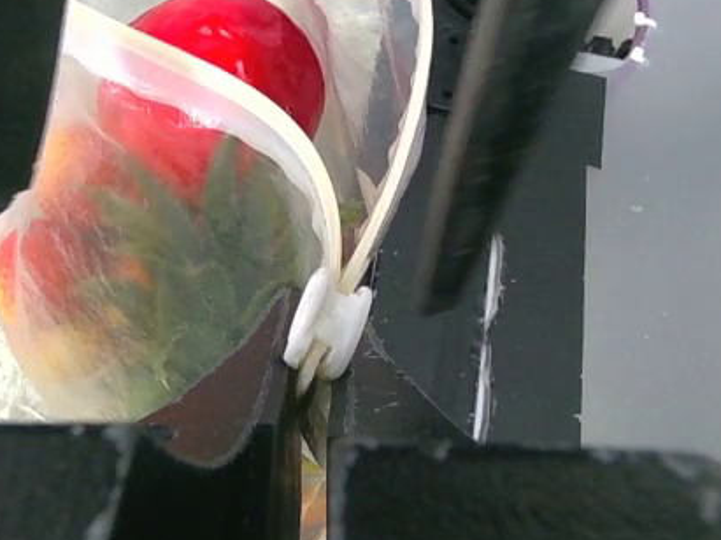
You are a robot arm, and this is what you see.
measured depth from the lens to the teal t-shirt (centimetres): teal t-shirt not found
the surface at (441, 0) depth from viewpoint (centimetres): 43
